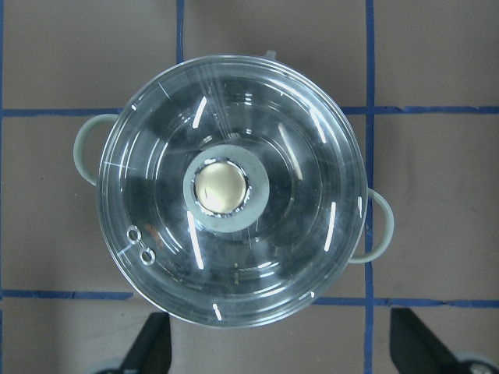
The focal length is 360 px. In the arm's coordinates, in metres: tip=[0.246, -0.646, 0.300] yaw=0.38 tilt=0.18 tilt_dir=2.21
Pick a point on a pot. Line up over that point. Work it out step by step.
Pot: pixel (229, 181)
Spot straight below the gripper: (273, 248)
Error right in the image ≈ -0.030 m
Error up in the image ≈ 0.069 m
Image right, in the arm's axes = (cos(yaw), sin(yaw)) = (cos(0.38), sin(0.38)) = (0.929, 0.371)
Image up, in the arm's axes = (-sin(yaw), cos(yaw)) = (-0.371, 0.929)
Move = error right × image right + error up × image up = -0.030 × (0.929, 0.371) + 0.069 × (-0.371, 0.929) = (-0.053, 0.053) m
Target = tip + move = (0.246, -0.646) + (-0.053, 0.053) = (0.193, -0.593) m
Distance to move = √((-0.053)² + 0.053²) = 0.075 m
Lined up before moving (within 0.02 m)? 0.075 ≥ 0.02, so no
